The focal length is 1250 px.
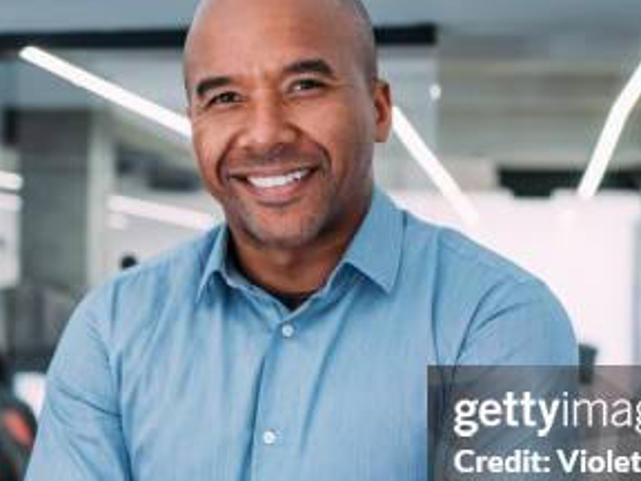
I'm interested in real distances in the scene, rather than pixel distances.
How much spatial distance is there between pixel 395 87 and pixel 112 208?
3.36ft

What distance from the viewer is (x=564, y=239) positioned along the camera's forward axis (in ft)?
11.8

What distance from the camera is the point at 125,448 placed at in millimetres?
1740

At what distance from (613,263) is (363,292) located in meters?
2.04

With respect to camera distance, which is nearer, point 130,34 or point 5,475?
point 130,34

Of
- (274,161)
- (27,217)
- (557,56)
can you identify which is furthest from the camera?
(27,217)

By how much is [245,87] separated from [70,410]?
20.6 inches

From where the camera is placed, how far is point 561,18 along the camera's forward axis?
3.33 meters

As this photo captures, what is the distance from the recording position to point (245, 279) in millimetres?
1761

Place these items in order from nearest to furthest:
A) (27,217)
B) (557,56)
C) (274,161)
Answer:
(274,161)
(557,56)
(27,217)

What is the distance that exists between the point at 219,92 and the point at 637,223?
234 cm

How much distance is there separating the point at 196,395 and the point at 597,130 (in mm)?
2216

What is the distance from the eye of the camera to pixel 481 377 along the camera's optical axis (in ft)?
5.39

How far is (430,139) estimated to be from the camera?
11.8 feet

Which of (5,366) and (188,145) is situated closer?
(188,145)

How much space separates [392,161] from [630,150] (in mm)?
688

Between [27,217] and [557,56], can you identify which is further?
[27,217]

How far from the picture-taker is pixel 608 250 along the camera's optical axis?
11.9 ft

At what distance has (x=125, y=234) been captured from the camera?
392cm

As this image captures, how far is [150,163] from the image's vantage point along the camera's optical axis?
384 centimetres

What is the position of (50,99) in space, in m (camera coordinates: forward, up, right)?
(3.99, 0.45, -0.86)

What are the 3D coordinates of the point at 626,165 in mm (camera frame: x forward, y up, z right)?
(3637, 214, 881)

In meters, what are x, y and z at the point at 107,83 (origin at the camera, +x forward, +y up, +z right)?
(3.74, 0.47, -0.63)
